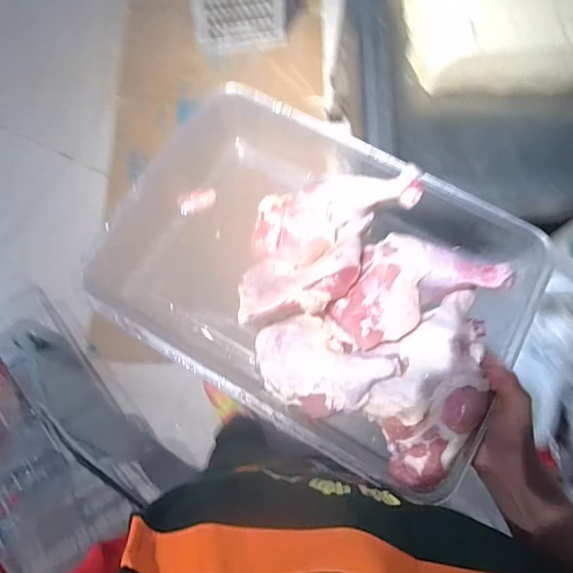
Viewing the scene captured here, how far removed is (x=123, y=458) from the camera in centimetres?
142.2

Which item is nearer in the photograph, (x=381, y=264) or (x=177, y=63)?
(x=381, y=264)

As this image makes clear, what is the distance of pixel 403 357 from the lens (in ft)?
1.493

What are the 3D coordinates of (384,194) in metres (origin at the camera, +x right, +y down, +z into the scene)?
(0.104, -0.097, 0.494)

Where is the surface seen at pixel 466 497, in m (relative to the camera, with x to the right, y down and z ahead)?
(0.189, 0.222, 0.493)

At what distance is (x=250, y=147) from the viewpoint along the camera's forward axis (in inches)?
22.52

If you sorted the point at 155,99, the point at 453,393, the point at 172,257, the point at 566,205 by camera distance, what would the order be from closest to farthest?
the point at 453,393 < the point at 172,257 < the point at 566,205 < the point at 155,99

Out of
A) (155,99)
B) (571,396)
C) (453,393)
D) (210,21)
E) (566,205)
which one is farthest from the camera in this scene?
(155,99)

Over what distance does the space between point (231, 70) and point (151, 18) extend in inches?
13.19

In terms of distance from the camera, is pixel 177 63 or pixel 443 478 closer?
pixel 443 478

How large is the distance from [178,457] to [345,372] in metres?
1.102

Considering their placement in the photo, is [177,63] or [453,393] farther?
[177,63]

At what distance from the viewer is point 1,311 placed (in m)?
1.589

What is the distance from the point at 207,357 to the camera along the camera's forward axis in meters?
0.500

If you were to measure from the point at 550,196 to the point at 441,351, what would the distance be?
0.580m

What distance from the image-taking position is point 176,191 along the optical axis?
54.9 cm

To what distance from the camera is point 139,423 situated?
1.439m

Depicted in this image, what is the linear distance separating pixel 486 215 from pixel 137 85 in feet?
5.465

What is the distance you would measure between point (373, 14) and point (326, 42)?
1055mm

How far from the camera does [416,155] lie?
92.3cm

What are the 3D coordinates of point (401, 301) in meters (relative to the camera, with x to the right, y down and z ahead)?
(0.113, 0.015, 0.457)

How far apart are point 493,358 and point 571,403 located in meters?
0.316

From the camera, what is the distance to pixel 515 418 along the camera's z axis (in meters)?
0.414
